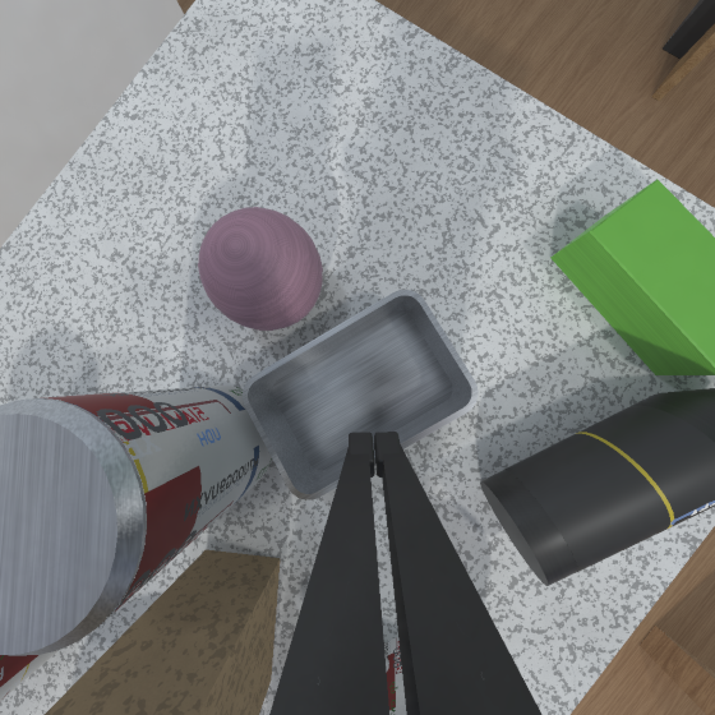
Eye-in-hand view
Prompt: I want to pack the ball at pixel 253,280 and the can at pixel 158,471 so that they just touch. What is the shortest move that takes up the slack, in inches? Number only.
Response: 1.6

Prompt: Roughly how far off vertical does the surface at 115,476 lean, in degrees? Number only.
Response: 46

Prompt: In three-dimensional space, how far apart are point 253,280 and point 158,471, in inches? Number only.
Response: 3.3

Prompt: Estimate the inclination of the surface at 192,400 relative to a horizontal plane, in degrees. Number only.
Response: 90

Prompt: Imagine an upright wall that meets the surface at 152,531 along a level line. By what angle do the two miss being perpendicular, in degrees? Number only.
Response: 90

